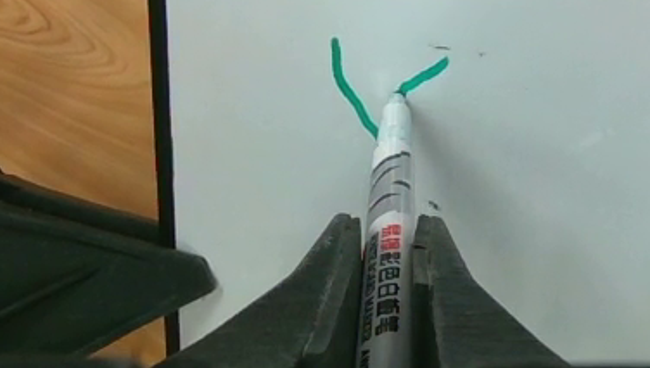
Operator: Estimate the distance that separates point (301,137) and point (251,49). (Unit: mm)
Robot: 29
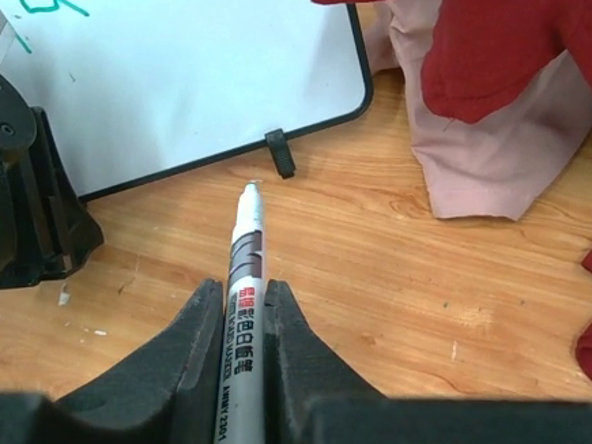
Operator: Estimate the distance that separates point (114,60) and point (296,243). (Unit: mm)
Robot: 170
